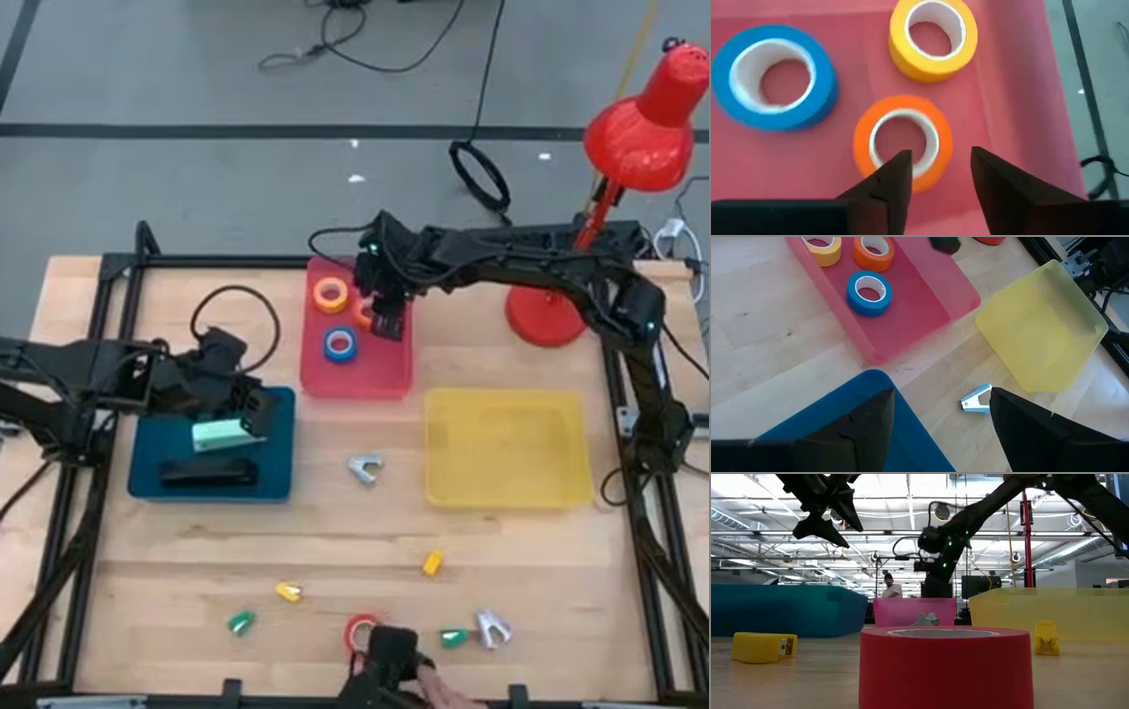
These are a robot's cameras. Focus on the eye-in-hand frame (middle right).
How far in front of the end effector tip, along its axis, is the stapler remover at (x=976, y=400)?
Roughly 6.8 inches.

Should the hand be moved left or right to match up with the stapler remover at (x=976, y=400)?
From what I can see, right.

